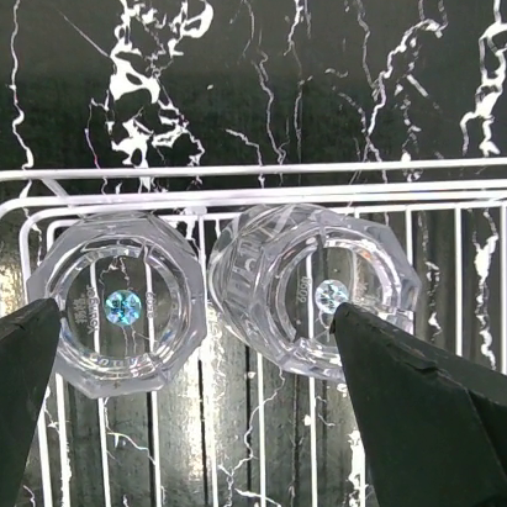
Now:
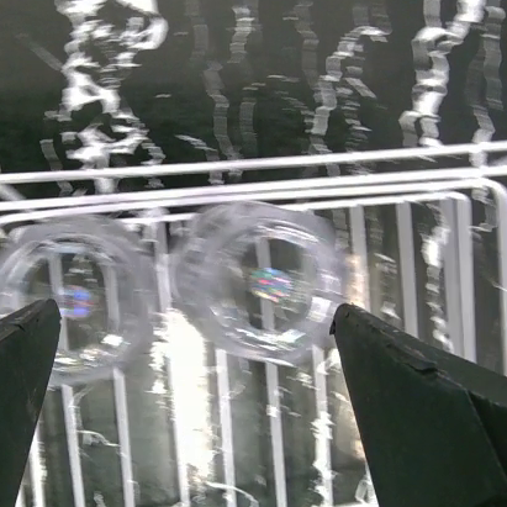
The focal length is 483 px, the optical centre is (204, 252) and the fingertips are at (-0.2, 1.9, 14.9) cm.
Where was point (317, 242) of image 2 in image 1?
[386, 254]
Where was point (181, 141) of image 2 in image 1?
[227, 135]
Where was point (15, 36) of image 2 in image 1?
[56, 18]
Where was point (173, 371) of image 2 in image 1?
[208, 376]
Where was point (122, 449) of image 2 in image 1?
[152, 453]
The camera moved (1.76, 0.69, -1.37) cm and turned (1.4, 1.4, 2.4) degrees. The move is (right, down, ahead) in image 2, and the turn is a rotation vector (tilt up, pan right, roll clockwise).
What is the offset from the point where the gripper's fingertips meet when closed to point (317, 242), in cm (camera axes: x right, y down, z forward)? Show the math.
In image 1: (386, 254)
Lens distortion: small
With the camera's turn undone = (386, 254) rotated by (-1.4, -1.4, -2.4) degrees = (373, 258)
Parallax in x = 373 - 317 = 56 px
Pixels from centre = 373 - 204 = 169 px
Depth = (focal length × move right - pixels from centre × move ahead) / parallax = (483 × 1.76 - 169 × (-1.37)) / 56 = (850.08 - (-231.53)) / 56 = 1081.61 / 56 = 19.3 cm
Right of the camera = (x - centre x) × depth / focal length = (317 - 204) × 19.3 / 483 = 4.5 cm
Down from the camera = (y - centre y) × depth / focal length = (242 - 252) × 19.3 / 483 = -0.4 cm
From the fingertips = (right, down, depth) - fingertips = (4.5, -0.4, 19.3) - (-0.2, 1.9, 14.9) = (4.7, -2.3, 4.4) cm
Between the fingers? no
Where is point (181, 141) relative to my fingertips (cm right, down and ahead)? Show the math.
In image 1: (227, 135)
Lens distortion: small
With the camera's turn undone = (227, 135) rotated by (-1.4, -1.4, -2.4) degrees = (210, 147)
Parallax in x = 210 - 181 = 29 px
Pixels from centre = 210 - 204 = 6 px
Depth = (focal length × move right - pixels from centre × move ahead) / parallax = (483 × 1.76 - 6 × (-1.37)) / 29 = (850.08 - (-8.22)) / 29 = 858.3 / 29 = 29.6 cm
Right of the camera = (x - centre x) × depth / focal length = (181 - 204) × 29.6 / 483 = -1.4 cm
Down from the camera = (y - centre y) × depth / focal length = (141 - 252) × 29.6 / 483 = -6.8 cm
From the fingertips = (right, down, depth) - fingertips = (-1.4, -6.8, 29.6) - (-0.2, 1.9, 14.9) = (-1.2, -8.7, 14.7) cm
Between the fingers? no
